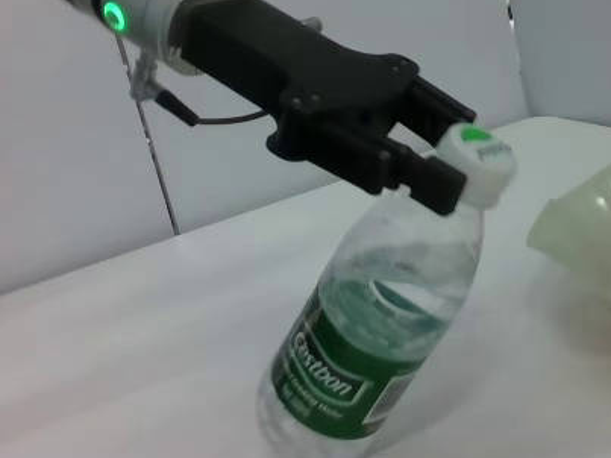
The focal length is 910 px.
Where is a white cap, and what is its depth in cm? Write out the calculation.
Location: (472, 150)
Edges: (440, 144), (505, 186)
Apparent size = sqrt((505 - 440)^2 + (186 - 144)^2) = 77 px
Actual size: about 3.2 cm
Depth = focal length * actual size / apparent size = 910 * 3.2 / 77 = 37.8 cm
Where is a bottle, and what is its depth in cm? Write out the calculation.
Location: (391, 291)
Edges: (328, 264), (442, 335)
Apparent size = sqrt((442 - 328)^2 + (335 - 264)^2) = 134 px
Actual size: about 5.8 cm
Depth = focal length * actual size / apparent size = 910 * 5.8 / 134 = 39.4 cm
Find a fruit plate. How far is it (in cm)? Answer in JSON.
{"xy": [593, 228], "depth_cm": 55.5}
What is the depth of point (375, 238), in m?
0.388
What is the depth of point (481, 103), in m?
0.994
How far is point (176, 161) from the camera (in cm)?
86.1
